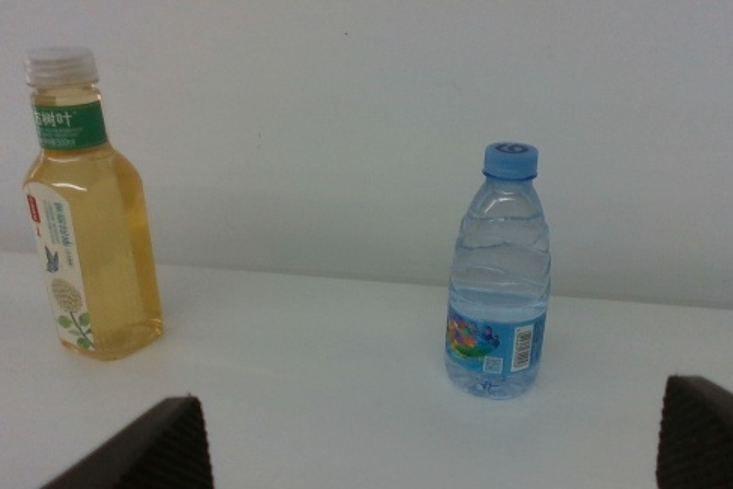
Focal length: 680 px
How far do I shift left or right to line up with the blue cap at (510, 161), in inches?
right 2.2 in
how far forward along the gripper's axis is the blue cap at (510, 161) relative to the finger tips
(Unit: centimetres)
approx. 32.4 cm
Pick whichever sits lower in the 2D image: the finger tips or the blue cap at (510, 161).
the finger tips
